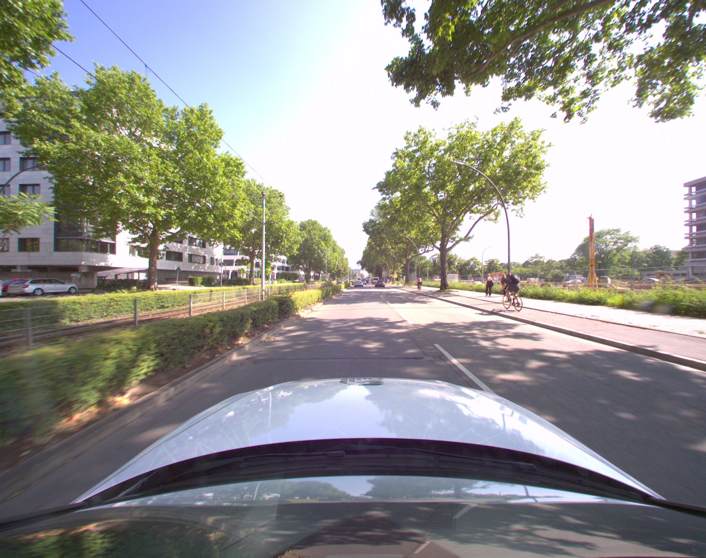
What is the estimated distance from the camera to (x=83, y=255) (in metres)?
32.1

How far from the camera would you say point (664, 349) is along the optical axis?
215 inches

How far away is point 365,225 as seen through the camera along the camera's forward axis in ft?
178

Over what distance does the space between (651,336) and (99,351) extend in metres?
10.7

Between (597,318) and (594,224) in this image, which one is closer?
(597,318)

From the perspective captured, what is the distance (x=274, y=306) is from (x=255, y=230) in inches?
1858

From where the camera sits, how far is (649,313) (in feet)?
33.4

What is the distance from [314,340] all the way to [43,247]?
4528 cm

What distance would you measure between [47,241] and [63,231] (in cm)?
204

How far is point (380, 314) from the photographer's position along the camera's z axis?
11607mm

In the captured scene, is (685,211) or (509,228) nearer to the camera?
(509,228)

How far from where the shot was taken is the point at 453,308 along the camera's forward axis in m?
14.5

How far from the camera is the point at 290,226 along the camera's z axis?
5068 cm

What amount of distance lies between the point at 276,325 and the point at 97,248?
132 feet

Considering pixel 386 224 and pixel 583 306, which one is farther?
pixel 386 224

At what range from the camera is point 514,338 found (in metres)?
6.93

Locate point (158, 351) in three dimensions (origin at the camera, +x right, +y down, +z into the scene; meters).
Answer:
(-2.80, 1.03, 3.71)

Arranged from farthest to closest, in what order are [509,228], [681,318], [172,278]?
[172,278] > [509,228] > [681,318]

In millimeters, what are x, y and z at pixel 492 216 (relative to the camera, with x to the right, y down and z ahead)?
(16937, -7610, 33348)

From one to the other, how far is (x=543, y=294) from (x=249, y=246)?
50830mm

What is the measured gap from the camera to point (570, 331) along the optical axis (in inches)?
299

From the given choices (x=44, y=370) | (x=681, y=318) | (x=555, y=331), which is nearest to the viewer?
(x=44, y=370)

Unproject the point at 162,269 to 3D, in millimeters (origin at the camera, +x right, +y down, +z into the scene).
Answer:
(-32773, -1258, 44210)
